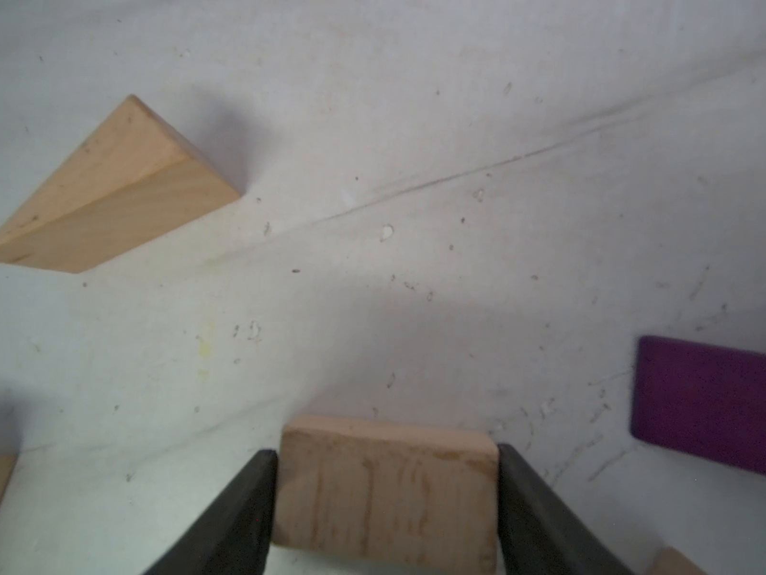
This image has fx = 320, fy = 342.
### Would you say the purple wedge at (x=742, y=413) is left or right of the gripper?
right

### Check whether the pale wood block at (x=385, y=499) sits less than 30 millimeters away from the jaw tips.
yes

